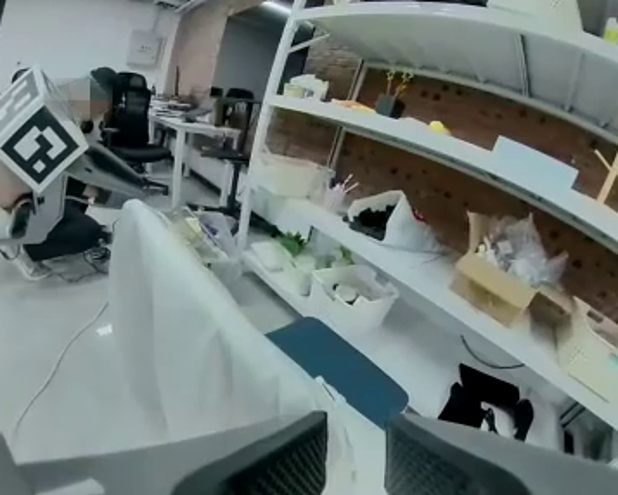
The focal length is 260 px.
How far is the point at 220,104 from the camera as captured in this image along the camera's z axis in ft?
7.804

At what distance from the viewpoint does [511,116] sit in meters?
0.996

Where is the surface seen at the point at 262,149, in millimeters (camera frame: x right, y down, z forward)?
(-244, -499, 1341)

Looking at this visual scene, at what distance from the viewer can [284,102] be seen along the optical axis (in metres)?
1.150

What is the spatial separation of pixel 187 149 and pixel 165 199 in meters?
1.262

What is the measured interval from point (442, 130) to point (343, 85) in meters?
1.191

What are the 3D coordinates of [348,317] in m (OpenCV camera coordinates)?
(0.152, 0.273, 0.989)

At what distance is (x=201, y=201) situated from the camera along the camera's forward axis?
8.830 ft

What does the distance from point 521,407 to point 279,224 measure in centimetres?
212.7

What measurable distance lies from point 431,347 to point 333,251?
2.255ft

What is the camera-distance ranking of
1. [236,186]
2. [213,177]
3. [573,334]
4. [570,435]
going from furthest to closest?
[213,177] > [236,186] > [570,435] > [573,334]

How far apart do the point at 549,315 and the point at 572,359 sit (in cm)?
41.0

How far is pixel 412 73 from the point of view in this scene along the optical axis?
4.205 ft

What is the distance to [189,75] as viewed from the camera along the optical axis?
350.7 cm

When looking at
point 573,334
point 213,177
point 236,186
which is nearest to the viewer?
point 573,334

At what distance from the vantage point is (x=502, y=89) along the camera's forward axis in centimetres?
95.6

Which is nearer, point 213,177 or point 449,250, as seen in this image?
point 449,250

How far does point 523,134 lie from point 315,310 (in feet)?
4.255

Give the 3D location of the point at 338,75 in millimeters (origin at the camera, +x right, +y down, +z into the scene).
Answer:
(168, -1221, 1719)

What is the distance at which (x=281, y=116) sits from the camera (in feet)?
7.152

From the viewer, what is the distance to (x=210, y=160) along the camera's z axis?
3.067 meters

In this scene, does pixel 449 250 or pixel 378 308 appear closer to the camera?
pixel 378 308

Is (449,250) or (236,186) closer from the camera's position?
(449,250)
